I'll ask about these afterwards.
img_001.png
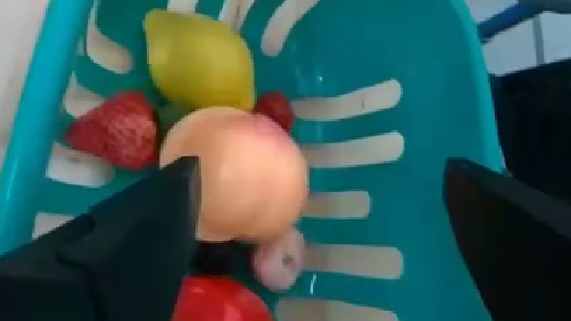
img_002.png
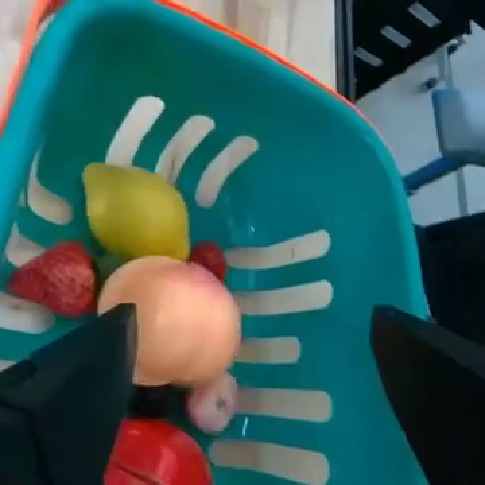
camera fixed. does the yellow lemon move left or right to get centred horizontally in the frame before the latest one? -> right
